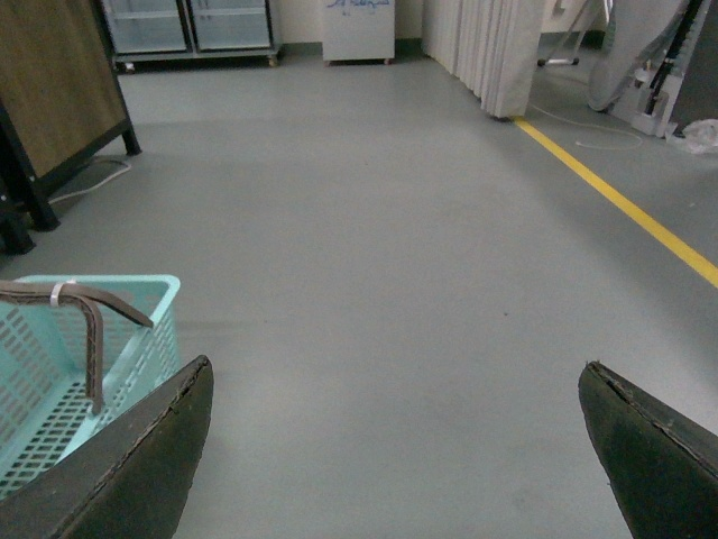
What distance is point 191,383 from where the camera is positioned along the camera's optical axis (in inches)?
3.44

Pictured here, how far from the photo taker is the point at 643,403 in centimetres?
8.2

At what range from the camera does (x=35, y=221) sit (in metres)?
1.336

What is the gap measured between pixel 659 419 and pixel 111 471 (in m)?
0.091

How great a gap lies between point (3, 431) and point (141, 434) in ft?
2.678

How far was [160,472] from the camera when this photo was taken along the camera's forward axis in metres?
0.078

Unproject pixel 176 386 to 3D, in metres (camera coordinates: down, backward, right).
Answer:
(0.021, -0.085, -0.035)

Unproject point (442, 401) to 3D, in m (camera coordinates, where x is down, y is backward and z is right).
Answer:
(0.218, -0.767, 0.143)

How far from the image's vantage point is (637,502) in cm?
8.2

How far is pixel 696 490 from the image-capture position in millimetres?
70

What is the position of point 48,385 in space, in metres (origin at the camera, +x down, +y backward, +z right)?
(0.190, -0.756, -0.531)

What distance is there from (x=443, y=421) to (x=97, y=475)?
724mm

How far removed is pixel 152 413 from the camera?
0.078 meters

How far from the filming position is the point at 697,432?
75 mm

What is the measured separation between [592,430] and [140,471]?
3.48 inches

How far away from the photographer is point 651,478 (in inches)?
3.10
